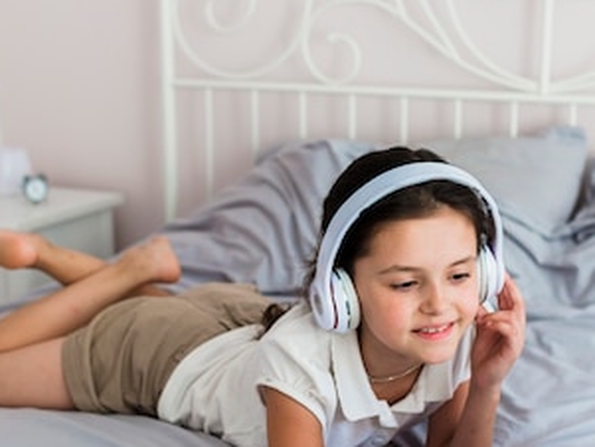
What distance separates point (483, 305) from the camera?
4.24 feet

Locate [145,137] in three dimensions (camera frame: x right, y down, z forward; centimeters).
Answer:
(-38, -21, 274)

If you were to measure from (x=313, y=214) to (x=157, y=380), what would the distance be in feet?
2.08

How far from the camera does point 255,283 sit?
6.57ft

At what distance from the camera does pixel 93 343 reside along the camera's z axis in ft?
5.37

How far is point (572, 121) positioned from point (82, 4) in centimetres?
124

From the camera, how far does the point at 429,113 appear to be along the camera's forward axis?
2.41 metres

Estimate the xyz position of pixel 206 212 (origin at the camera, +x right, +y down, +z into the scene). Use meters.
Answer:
(-0.19, -0.02, 2.26)

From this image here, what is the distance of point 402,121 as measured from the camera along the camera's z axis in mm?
2406

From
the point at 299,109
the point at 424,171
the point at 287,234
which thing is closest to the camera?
the point at 424,171

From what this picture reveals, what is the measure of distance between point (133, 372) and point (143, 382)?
1.0 inches

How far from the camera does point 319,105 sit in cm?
252

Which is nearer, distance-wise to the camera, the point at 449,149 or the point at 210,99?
the point at 449,149

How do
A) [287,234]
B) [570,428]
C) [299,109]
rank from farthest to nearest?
[299,109]
[287,234]
[570,428]

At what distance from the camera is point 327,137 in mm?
2514

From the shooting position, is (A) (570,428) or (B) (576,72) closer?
(A) (570,428)

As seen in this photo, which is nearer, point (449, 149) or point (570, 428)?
point (570, 428)

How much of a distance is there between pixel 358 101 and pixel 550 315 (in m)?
0.82

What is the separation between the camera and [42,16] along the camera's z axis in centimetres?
280

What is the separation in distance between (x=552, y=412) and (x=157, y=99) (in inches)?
60.1

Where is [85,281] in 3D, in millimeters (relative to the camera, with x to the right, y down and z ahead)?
(-345, 95, 1788)

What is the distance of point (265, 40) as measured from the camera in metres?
2.56

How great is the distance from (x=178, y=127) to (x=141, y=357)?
3.90 feet
